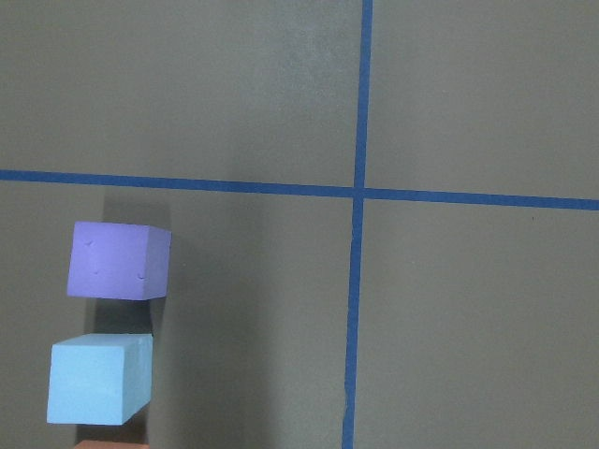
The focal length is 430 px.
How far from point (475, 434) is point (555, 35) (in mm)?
390

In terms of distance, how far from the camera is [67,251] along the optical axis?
41.0 centimetres

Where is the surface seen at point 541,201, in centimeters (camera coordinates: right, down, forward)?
(22.9, -2.0, 40.9)

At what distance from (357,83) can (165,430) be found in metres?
0.37

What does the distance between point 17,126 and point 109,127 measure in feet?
0.30

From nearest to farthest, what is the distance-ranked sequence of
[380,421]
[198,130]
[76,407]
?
[76,407], [380,421], [198,130]

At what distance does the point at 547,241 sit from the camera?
0.41m

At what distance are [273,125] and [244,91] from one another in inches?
1.78

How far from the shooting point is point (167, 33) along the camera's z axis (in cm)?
43.0

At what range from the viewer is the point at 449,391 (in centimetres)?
39.2

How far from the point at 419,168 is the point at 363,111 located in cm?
7.7

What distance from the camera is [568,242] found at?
0.40 metres

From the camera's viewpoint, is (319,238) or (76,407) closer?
(76,407)

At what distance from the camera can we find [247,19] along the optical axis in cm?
43.1

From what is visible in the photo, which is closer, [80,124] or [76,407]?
[76,407]

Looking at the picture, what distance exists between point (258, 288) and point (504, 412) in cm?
25.0

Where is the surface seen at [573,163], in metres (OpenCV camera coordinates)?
(0.262, -0.057, 0.412)

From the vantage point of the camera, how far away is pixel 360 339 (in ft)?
1.31

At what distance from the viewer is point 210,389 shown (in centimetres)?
39.5

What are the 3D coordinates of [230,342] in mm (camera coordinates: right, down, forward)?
(-64, 111, 399)

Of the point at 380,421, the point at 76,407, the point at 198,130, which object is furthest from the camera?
the point at 198,130

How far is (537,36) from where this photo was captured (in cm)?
42.5

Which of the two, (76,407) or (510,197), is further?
(510,197)
